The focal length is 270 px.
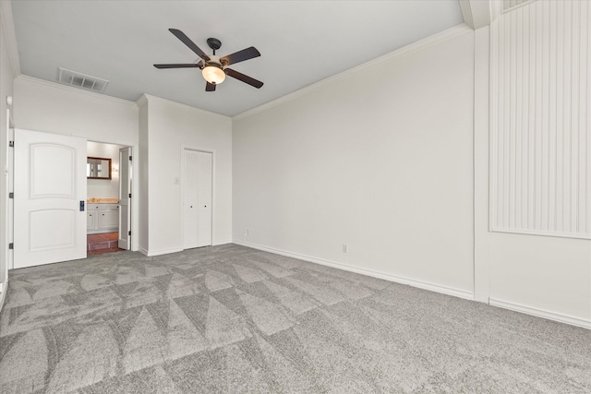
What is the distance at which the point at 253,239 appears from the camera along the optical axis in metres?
5.68

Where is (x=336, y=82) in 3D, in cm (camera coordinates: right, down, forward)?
(64, -177, 415)

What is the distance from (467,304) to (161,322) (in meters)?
3.01

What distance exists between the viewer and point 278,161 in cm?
513

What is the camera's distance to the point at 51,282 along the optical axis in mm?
3426

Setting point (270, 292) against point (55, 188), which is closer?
point (270, 292)

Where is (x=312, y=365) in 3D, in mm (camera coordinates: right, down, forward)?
(114, 1126, 1789)

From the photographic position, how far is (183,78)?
166 inches

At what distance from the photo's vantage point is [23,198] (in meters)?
4.11

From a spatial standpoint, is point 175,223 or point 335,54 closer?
point 335,54

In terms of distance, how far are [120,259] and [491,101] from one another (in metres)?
5.74

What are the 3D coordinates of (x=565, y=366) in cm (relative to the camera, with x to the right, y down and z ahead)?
(182, 114, 181)

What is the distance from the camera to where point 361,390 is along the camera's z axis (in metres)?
1.57

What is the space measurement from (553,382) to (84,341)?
3235mm

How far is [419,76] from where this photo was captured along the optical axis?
3275mm

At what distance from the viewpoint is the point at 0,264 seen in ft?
9.04

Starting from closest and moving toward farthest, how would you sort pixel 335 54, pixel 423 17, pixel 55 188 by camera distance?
pixel 423 17 → pixel 335 54 → pixel 55 188

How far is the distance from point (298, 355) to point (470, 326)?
157cm

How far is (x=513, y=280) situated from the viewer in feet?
8.77

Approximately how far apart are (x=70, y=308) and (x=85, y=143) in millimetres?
3229

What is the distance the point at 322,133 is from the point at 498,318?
10.5 feet

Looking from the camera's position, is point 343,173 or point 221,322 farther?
point 343,173

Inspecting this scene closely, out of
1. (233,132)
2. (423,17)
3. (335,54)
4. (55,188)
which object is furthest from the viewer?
(233,132)
